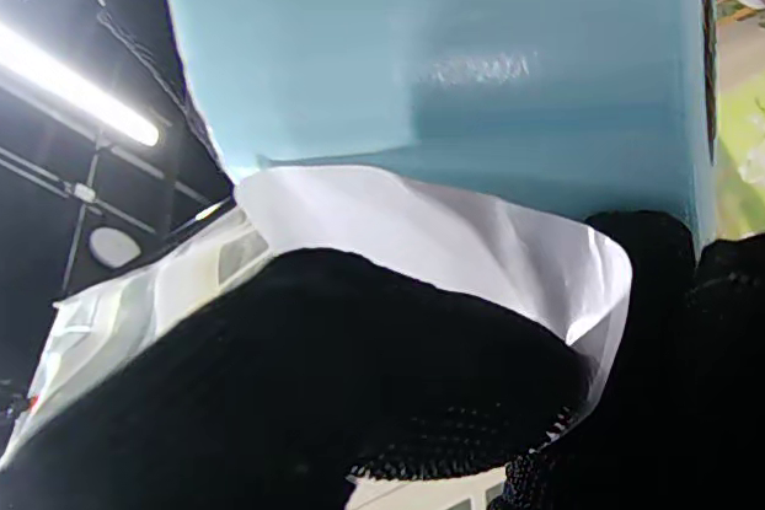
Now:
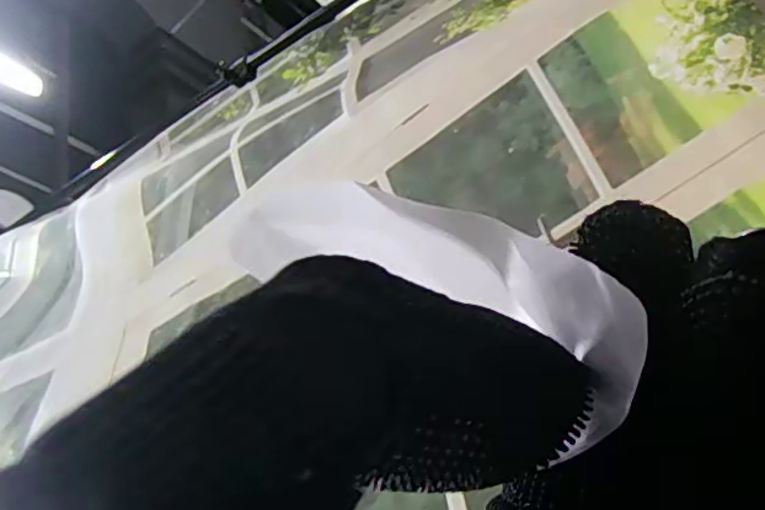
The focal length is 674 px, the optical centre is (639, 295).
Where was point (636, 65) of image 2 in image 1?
[724, 166]
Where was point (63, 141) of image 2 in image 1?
[171, 186]
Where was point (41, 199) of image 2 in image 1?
[146, 241]
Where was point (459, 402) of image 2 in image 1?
on the gripper
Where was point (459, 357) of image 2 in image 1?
on the gripper
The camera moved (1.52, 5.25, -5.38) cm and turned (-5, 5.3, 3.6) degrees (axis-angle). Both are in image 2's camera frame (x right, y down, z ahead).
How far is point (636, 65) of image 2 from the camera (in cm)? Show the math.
Match in image 1: (724, 166)
Lens distortion: small
Without the rotation = (724, 166) rotated by (5, -5.3, -3.6) degrees = (652, 102)
Shift in y = 102 − 65 = 37 px
Pixels from centre = 102 − 295 = -193 px
Depth = (focal length × move down − pixels from centre × move ahead) ÷ shift = (674 × 5.25 − (-193) × (-5.38)) ÷ 37 = (3538.5 − 1038.34) ÷ 37 = 2500.16 ÷ 37 = 67.6 cm
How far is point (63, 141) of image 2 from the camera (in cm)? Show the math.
Match in image 1: (171, 186)
Lens distortion: small
Without the rotation = (171, 186) rotated by (5, -5.3, -3.6) degrees = (54, 149)
Shift in x = 54 − 63 = -9 px, too small to triangulate
Estimated depth ≈ 297.6 cm
